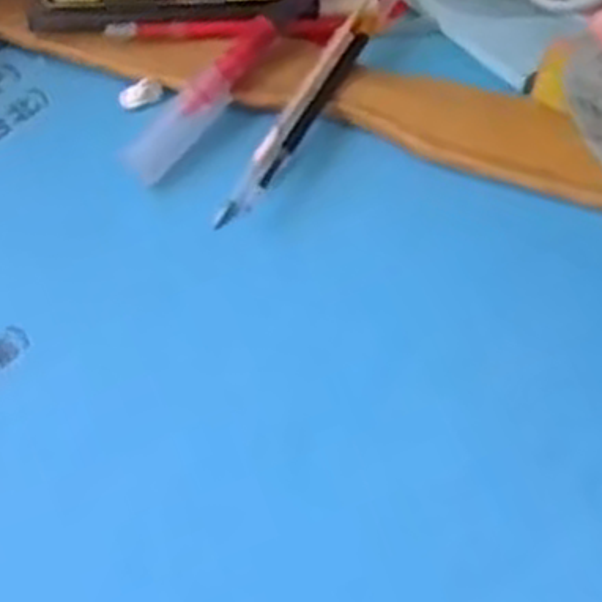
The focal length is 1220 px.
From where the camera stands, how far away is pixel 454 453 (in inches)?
13.58

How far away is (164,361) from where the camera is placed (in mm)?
361

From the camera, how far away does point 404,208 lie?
37.7cm

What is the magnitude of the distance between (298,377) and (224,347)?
0.024m

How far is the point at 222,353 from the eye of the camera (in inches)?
14.21

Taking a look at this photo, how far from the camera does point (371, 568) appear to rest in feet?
1.084

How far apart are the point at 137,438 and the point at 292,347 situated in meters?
0.052

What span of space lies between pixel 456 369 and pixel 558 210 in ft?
0.199

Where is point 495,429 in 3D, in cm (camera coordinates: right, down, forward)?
(5.4, 3.5, 34.7)

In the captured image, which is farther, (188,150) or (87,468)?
(188,150)

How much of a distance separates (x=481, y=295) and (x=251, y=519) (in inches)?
3.70

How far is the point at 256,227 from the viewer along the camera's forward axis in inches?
14.84

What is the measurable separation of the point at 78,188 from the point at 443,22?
139mm

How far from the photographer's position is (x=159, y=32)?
0.406 m

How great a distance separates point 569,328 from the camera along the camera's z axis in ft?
1.177

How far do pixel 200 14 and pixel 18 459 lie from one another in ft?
0.532

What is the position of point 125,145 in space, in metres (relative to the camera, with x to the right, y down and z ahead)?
(-0.057, -0.050, 0.393)

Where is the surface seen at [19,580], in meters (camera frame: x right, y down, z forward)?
(-0.075, 0.074, 0.326)

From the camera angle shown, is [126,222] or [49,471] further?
[126,222]

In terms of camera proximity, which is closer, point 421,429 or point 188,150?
point 421,429

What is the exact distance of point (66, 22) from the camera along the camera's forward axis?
0.402 meters
